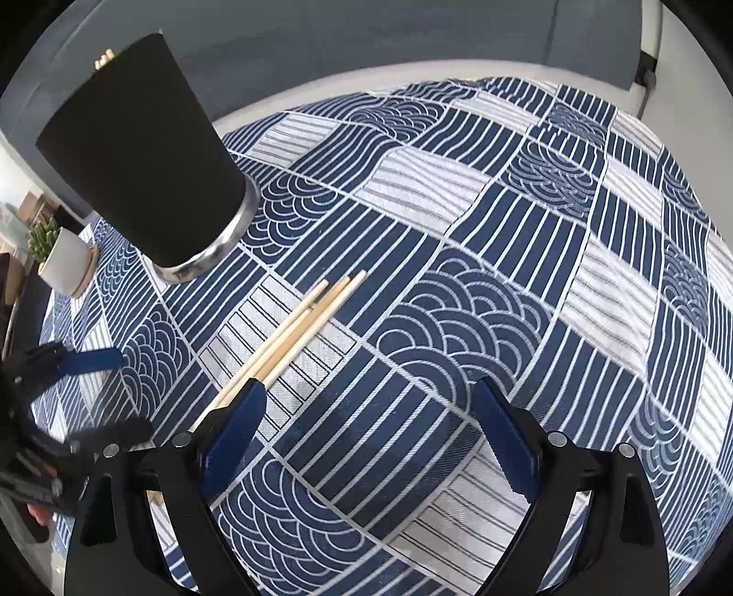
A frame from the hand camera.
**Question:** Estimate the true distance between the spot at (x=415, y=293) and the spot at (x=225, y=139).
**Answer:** 31.1cm

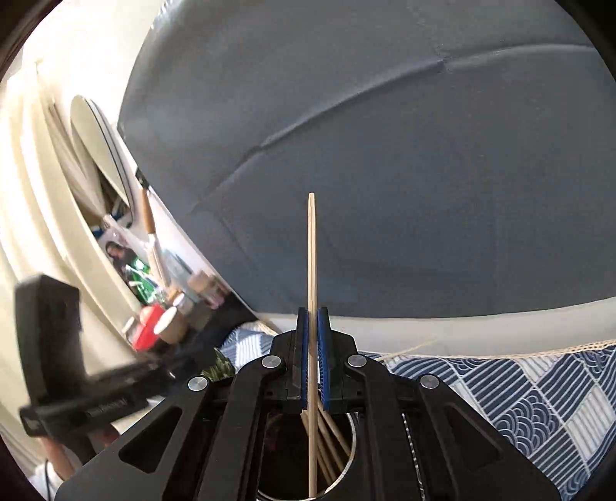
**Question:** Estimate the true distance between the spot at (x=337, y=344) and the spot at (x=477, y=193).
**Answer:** 18.7cm

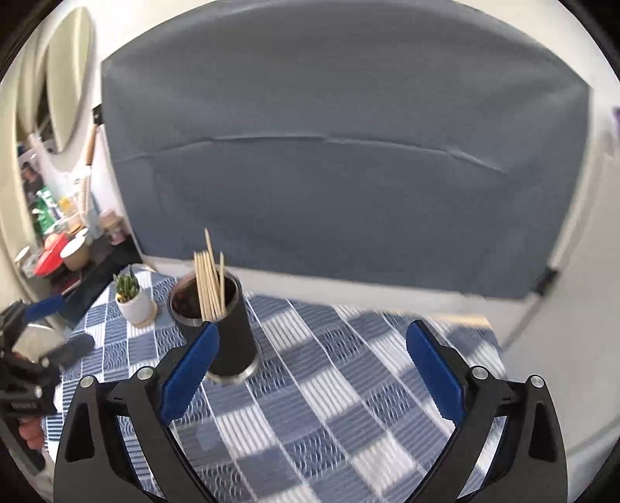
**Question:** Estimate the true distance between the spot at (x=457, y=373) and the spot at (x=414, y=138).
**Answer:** 37.4cm

